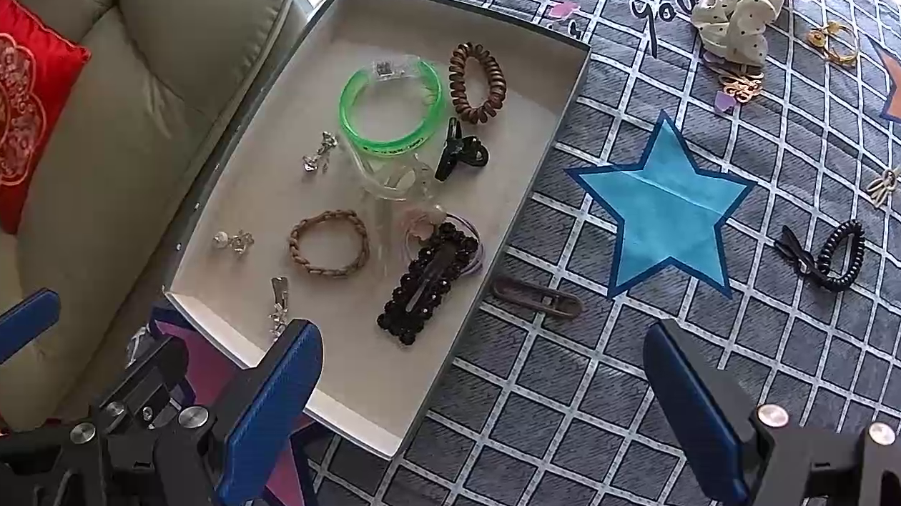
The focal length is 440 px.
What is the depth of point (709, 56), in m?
0.30
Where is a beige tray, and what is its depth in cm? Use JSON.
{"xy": [375, 385], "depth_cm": 26.7}
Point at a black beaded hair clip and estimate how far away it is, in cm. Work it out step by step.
Pixel: (447, 249)
Edges: (390, 333), (461, 231)
Apparent size = √((461 − 390)² + (333 − 231)²) = 124 px
Physical size ≈ 8.0 cm
Distance from the camera = focal length × physical size / apparent size = 440 × 8.0 / 124 = 28.4 cm
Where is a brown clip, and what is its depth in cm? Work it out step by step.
Pixel: (550, 301)
Edges: (491, 285), (582, 310)
Apparent size = √((582 − 491)² + (310 − 285)²) = 94 px
Physical size ≈ 6.0 cm
Distance from the camera = focal length × physical size / apparent size = 440 × 6.0 / 94 = 28.1 cm
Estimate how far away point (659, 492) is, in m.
0.23
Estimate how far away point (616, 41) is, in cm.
31.6
